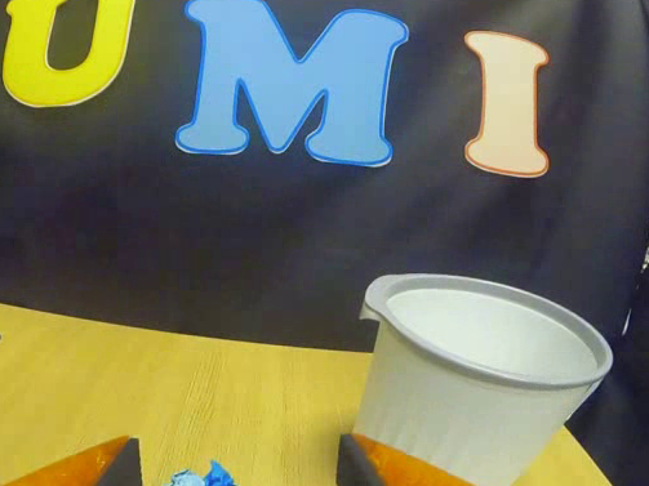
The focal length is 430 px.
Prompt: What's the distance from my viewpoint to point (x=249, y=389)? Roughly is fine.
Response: 477mm

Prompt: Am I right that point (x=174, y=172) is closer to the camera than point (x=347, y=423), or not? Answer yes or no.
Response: No

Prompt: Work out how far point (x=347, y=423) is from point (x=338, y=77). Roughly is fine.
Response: 467mm

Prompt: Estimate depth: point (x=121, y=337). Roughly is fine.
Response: 539mm

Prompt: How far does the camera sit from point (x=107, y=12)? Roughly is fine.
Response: 447mm

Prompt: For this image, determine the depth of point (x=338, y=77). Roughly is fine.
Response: 501mm

